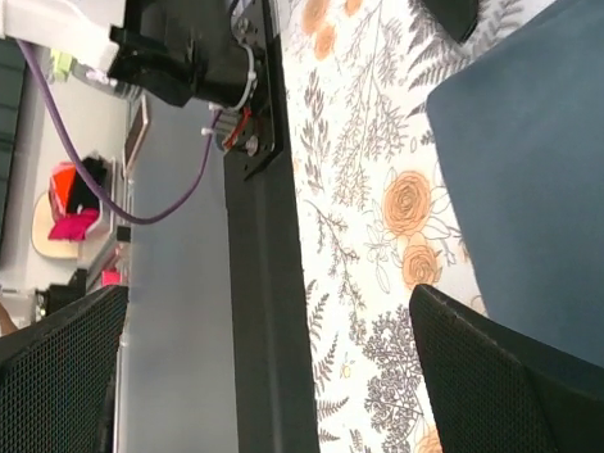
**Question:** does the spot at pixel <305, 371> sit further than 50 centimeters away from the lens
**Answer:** no

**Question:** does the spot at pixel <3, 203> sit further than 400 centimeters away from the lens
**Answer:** no

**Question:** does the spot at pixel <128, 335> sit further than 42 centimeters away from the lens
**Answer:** yes

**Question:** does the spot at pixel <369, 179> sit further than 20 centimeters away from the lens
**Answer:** yes

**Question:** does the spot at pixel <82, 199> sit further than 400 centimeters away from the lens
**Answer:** no

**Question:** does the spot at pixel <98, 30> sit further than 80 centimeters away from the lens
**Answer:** no

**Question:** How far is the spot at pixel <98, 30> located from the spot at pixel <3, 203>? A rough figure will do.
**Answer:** 216 centimeters

